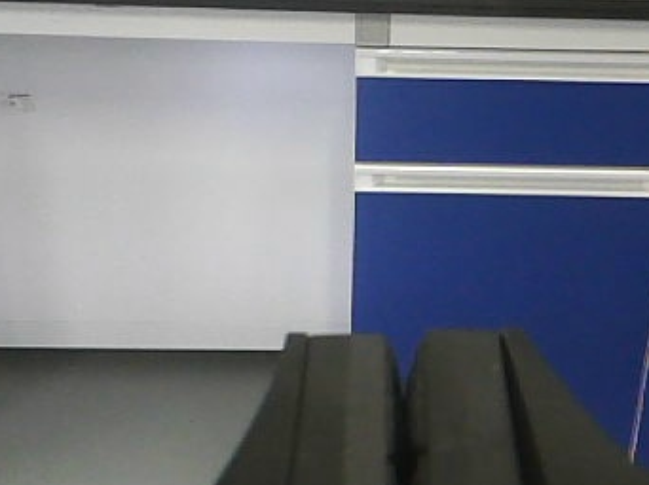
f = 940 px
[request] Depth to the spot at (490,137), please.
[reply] 108.4 cm
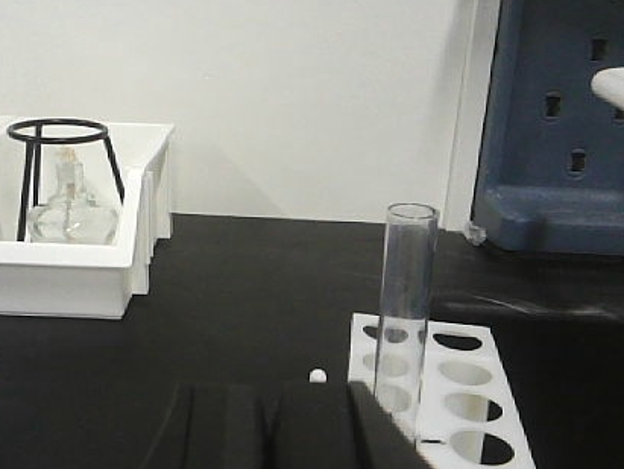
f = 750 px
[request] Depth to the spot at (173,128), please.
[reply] 72.3 cm
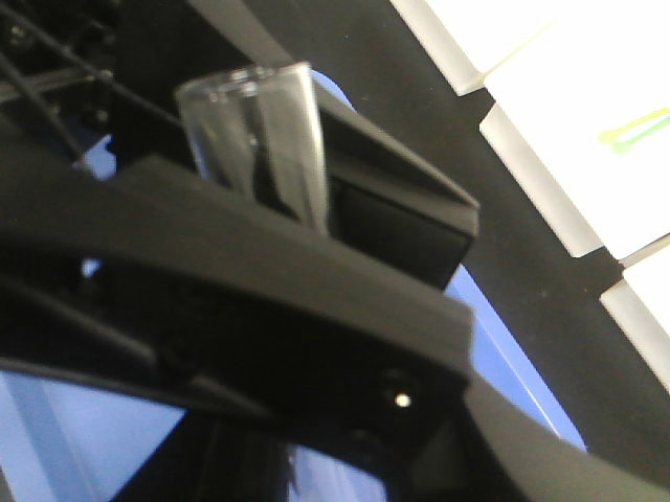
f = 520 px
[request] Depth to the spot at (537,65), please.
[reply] 36.3 cm
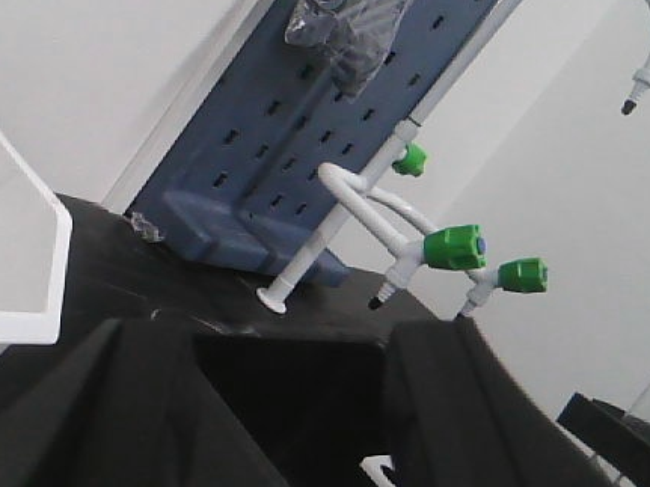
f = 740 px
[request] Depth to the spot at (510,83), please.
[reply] 137.1 cm
